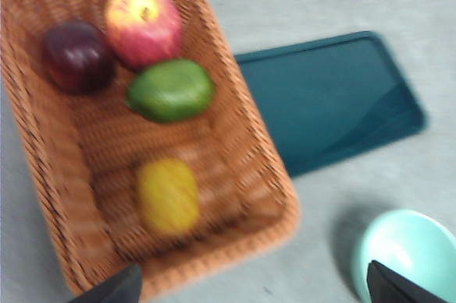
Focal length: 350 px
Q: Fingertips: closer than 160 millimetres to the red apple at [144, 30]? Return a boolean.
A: False
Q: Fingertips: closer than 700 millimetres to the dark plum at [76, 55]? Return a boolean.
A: True
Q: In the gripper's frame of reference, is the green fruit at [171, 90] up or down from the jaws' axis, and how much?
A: 40 millimetres up
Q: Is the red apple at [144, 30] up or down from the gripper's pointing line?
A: Up
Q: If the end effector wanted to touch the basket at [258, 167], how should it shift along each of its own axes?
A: 1 millimetre right; 30 millimetres down; 219 millimetres forward
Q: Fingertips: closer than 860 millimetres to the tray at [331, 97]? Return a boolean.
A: True
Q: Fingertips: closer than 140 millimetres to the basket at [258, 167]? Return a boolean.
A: False
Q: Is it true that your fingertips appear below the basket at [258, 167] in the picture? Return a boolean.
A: True
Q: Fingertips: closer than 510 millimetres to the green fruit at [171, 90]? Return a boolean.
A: True
